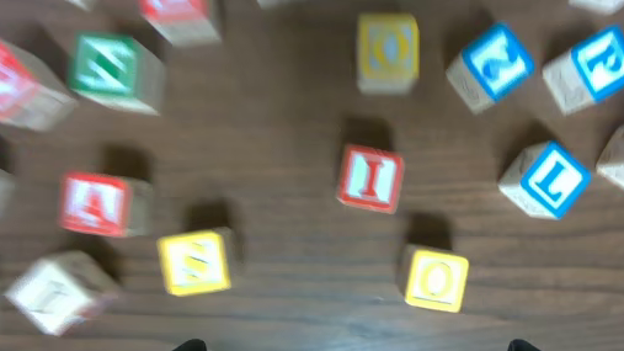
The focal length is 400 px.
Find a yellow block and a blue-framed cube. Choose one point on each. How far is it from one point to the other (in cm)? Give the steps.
Yellow block: pixel (192, 251), depth ≈ 20.5 cm
Blue-framed cube: pixel (492, 65), depth ≈ 20.8 cm
Difference in the image plane ≈ 18.3 cm
Depth difference = 20.8 - 20.5 = 0.3 cm
Distance = sqrt(difference in the image plane^2 + depth difference^2) = sqrt(18.3^2 + 0.3^2) = 18.3 cm
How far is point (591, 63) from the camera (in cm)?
21.1
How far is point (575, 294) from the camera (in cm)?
25.0
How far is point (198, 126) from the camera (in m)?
0.231
